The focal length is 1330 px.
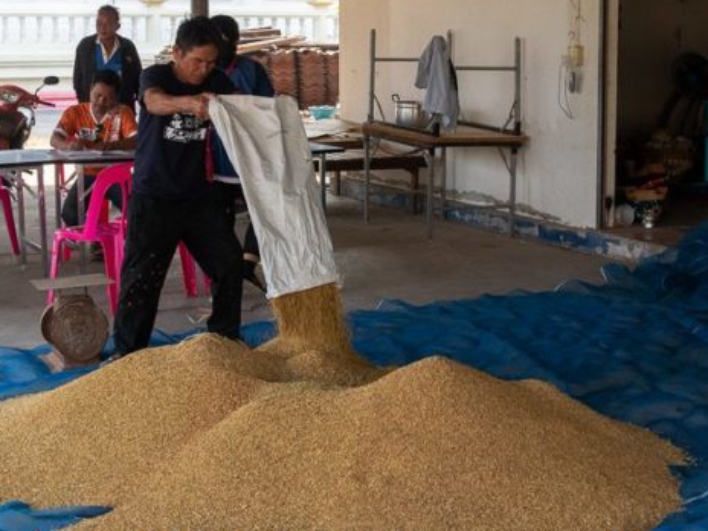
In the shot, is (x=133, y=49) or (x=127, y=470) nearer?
(x=127, y=470)

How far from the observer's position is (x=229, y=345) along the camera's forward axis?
444 centimetres

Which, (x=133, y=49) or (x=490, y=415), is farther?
(x=133, y=49)

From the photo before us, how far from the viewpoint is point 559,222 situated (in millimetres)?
8545

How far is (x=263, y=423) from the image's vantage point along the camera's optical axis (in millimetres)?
3761

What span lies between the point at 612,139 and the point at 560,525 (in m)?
5.05

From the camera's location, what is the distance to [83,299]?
5482mm

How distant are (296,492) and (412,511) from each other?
333mm

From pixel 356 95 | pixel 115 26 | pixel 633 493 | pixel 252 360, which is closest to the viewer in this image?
pixel 633 493

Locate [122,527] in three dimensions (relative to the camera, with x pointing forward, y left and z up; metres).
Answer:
(3.52, 0.61, -0.69)

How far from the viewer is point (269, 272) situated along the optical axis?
4.91 metres

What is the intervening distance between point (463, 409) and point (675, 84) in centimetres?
708

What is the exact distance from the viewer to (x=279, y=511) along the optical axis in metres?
3.52

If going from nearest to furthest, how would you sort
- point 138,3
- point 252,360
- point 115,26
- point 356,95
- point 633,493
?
point 633,493 < point 252,360 < point 115,26 < point 356,95 < point 138,3

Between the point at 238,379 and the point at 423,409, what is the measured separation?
2.22 ft

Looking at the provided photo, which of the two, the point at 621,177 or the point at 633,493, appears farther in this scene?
the point at 621,177

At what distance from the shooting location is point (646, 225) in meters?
8.27

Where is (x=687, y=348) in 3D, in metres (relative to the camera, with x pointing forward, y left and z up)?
(5.45, -1.37, -0.34)

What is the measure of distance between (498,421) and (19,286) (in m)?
4.02

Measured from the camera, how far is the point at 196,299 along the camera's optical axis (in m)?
6.83

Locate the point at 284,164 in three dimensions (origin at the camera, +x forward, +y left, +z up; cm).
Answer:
(493, 26, 38)

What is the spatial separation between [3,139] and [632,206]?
4.37 metres

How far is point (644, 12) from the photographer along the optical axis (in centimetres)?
1020
